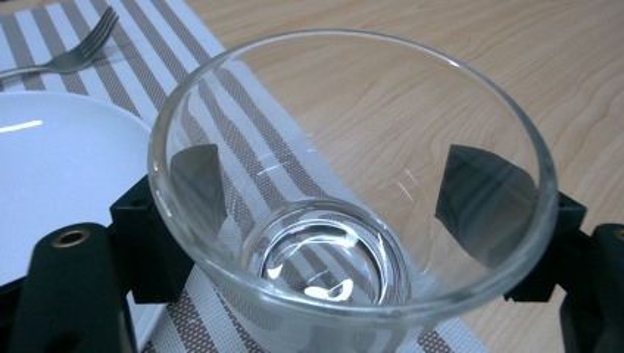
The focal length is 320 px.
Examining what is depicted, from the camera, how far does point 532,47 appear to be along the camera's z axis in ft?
0.988

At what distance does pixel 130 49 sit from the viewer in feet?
0.840

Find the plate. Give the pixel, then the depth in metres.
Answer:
(59, 169), 0.186 metres

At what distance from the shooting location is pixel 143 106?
0.738 ft

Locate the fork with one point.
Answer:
(72, 50)

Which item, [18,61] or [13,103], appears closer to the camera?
[13,103]

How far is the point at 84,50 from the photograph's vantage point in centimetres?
24.1

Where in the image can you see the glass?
[353,214]

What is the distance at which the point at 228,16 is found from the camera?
0.291m

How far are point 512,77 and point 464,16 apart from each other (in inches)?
3.64

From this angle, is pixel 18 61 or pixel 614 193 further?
pixel 18 61

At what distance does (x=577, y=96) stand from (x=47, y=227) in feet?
1.276

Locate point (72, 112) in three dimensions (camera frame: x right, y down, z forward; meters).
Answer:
(-0.149, -0.040, 0.197)

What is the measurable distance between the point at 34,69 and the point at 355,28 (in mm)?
257

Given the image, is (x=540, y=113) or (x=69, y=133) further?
(x=540, y=113)

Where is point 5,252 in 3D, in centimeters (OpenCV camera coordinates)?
(-15.5, 3.8, 16.1)

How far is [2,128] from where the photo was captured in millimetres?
192

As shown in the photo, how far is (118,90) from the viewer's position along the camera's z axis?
0.758ft

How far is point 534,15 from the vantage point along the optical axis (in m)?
0.334

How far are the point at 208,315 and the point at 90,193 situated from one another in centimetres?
9.9

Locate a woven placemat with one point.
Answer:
(243, 125)
